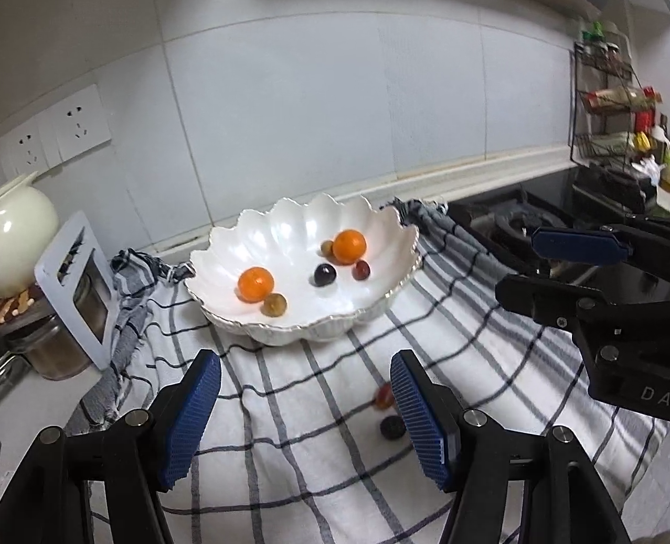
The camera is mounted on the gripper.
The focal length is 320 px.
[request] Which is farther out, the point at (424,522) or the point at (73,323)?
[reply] The point at (73,323).
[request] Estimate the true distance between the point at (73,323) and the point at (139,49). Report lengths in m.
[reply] 0.367 m.
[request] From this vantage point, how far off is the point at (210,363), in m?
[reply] 0.107 m.
